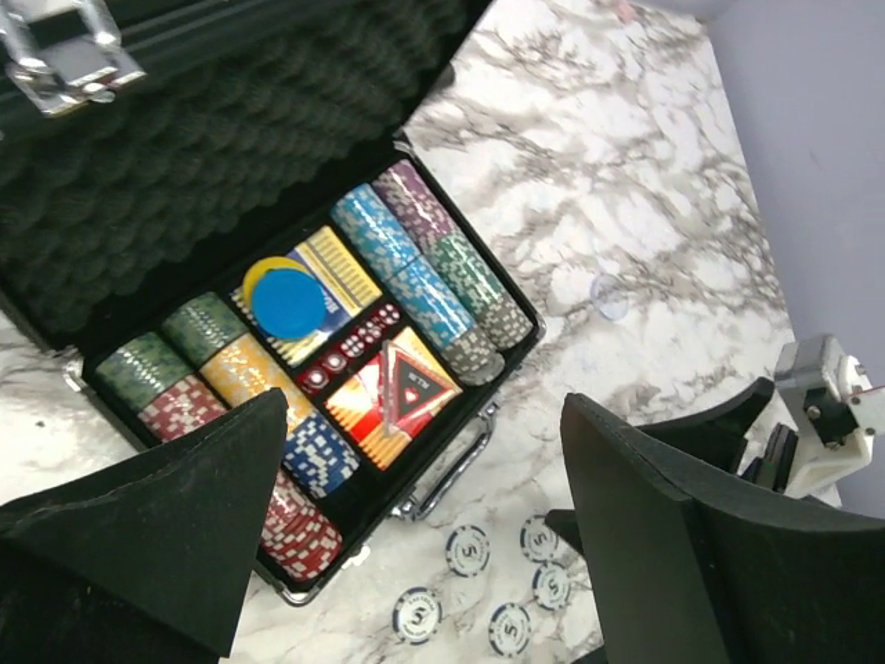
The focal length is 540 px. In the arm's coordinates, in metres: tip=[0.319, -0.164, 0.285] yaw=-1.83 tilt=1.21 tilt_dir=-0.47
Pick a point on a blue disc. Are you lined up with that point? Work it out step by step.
Blue disc: pixel (286, 296)
Spot straight below the gripper: (250, 459)
Gap right in the picture ≈ 0.007 m
Gap up in the picture ≈ 0.106 m
Picture right, in the arm's axes = (cos(yaw), sin(yaw)) = (cos(-1.83), sin(-1.83)) = (-0.256, -0.967)
Picture up, in the arm's axes = (-sin(yaw), cos(yaw)) = (0.967, -0.256)
Move = gap right × picture right + gap up × picture up = 0.007 × (-0.256, -0.967) + 0.106 × (0.967, -0.256) = (0.101, -0.034) m
New position = tip + move = (0.319, -0.164) + (0.101, -0.034) = (0.420, -0.198) m
Length of the move = √(0.101² + (-0.034)²) = 0.107 m
Lined up (within 0.02 m)? 0.107 ≥ 0.02, so no
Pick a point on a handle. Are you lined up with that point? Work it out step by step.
Handle: pixel (410, 511)
Spot straight below the gripper: (250, 459)
Gap right in the picture ≈ 0.110 m
Gap up in the picture ≈ -0.035 m
Picture right, in the arm's axes = (cos(yaw), sin(yaw)) = (cos(-1.83), sin(-1.83)) = (-0.256, -0.967)
Picture up, in the arm's axes = (-sin(yaw), cos(yaw)) = (0.967, -0.256)
Move = gap right × picture right + gap up × picture up = 0.110 × (-0.256, -0.967) + (-0.035) × (0.967, -0.256) = (-0.062, -0.097) m
New position = tip + move = (0.319, -0.164) + (-0.062, -0.097) = (0.257, -0.261) m
Length of the move = √((-0.062)² + (-0.097)²) = 0.115 m
Lined up (within 0.02 m)? 0.115 ≥ 0.02, so no
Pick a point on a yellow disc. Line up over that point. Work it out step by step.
Yellow disc: pixel (278, 262)
Spot straight below the gripper: (250, 459)
Gap right in the picture ≈ -0.001 m
Gap up in the picture ≈ 0.131 m
Picture right, in the arm's axes = (cos(yaw), sin(yaw)) = (cos(-1.83), sin(-1.83)) = (-0.256, -0.967)
Picture up, in the arm's axes = (-sin(yaw), cos(yaw)) = (0.967, -0.256)
Move = gap right × picture right + gap up × picture up = -0.001 × (-0.256, -0.967) + 0.131 × (0.967, -0.256) = (0.127, -0.033) m
New position = tip + move = (0.319, -0.164) + (0.127, -0.033) = (0.446, -0.197) m
Length of the move = √(0.127² + (-0.033)²) = 0.131 m
Lined up before moving (within 0.02 m)? 0.131 ≥ 0.02, so no
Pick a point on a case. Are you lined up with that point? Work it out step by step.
Case: pixel (185, 139)
Spot straight below the gripper: (250, 459)
Gap right in the picture ≈ -0.068 m
Gap up in the picture ≈ 0.119 m
Picture right, in the arm's axes = (cos(yaw), sin(yaw)) = (cos(-1.83), sin(-1.83)) = (-0.256, -0.967)
Picture up, in the arm's axes = (-sin(yaw), cos(yaw)) = (0.967, -0.256)
Move = gap right × picture right + gap up × picture up = -0.068 × (-0.256, -0.967) + 0.119 × (0.967, -0.256) = (0.132, 0.035) m
New position = tip + move = (0.319, -0.164) + (0.132, 0.035) = (0.451, -0.129) m
Length of the move = √(0.132² + 0.035²) = 0.137 m
Lined up (within 0.02 m)? 0.137 ≥ 0.02, so no
